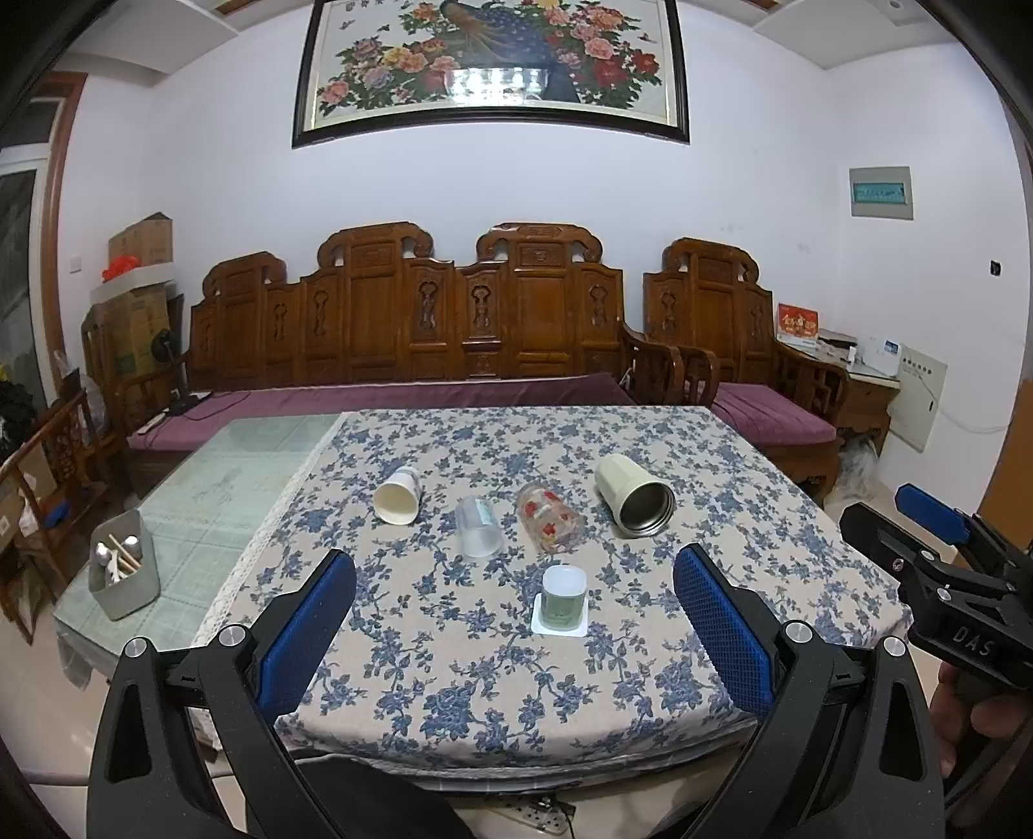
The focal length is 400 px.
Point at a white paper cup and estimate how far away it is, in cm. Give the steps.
Location: (398, 495)
Opposite edges: (397, 470), (397, 525)
Apparent size = 525 − 470 = 55 px
Real size ≈ 8.3 cm
Distance = focal length × real size / apparent size = 400 × 8.3 / 55 = 60.4 cm
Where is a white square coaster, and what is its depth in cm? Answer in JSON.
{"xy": [560, 628], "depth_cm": 40.1}
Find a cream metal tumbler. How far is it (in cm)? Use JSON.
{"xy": [634, 495], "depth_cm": 56.6}
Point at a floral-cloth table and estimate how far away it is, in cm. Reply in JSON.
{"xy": [491, 704], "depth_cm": 31.7}
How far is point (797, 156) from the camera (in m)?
1.303
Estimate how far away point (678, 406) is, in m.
1.023
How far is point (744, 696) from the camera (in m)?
0.063
